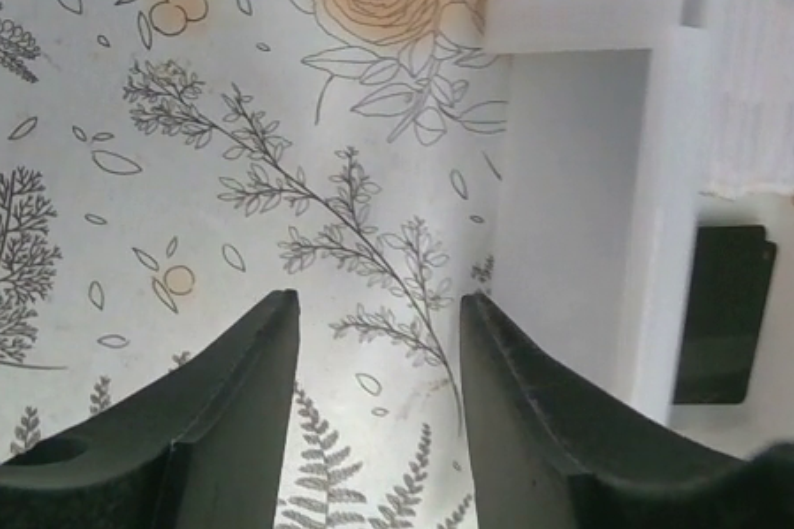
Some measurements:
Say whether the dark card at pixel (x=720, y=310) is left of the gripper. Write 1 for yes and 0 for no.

0

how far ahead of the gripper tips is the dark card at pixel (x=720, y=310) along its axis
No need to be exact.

About 5 centimeters, forward only.

